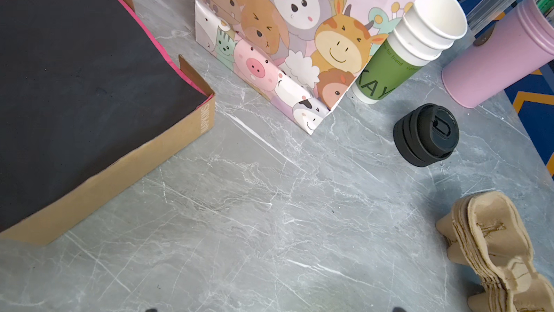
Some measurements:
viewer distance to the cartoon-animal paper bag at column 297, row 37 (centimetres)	24
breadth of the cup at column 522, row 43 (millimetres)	102
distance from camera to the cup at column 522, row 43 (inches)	15
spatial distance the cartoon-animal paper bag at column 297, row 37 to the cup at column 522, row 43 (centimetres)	42
